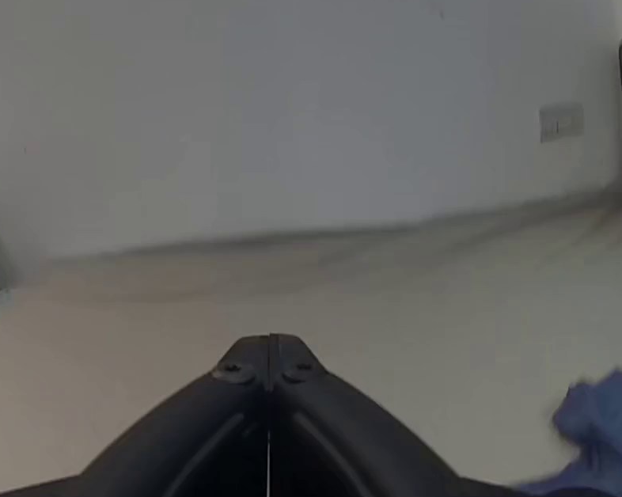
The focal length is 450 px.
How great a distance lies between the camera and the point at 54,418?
63.1 cm

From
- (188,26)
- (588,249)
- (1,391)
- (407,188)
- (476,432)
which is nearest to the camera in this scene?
(476,432)

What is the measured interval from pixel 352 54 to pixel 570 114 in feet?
2.489

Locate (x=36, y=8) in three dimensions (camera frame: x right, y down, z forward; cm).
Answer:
(-87.6, -72.7, 109.9)

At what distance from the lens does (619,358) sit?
0.609 metres

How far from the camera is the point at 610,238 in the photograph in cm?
100.2

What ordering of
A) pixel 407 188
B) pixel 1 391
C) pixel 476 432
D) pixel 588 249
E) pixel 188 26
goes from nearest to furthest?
pixel 476 432 < pixel 1 391 < pixel 588 249 < pixel 188 26 < pixel 407 188

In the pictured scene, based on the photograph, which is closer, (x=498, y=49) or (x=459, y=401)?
(x=459, y=401)

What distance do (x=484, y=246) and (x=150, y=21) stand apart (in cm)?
113.0

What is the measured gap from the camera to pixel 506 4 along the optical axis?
45.83 inches

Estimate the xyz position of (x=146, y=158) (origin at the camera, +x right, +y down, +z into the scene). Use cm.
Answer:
(-49.7, -26.1, 128.0)

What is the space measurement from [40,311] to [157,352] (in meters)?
0.416

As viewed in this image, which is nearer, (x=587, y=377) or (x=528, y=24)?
(x=587, y=377)

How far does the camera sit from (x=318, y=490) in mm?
86

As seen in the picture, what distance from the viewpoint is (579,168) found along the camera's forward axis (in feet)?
4.407

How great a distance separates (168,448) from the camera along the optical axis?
0.073m

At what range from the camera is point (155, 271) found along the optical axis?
119.6cm

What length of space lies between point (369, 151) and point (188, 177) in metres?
0.548

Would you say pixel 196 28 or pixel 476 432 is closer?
pixel 476 432

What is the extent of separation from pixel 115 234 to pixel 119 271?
0.199 metres

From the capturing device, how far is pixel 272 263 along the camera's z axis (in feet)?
3.942

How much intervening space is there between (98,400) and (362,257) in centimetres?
72.3

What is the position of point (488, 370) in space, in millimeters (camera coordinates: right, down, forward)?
(276, 200, 668)
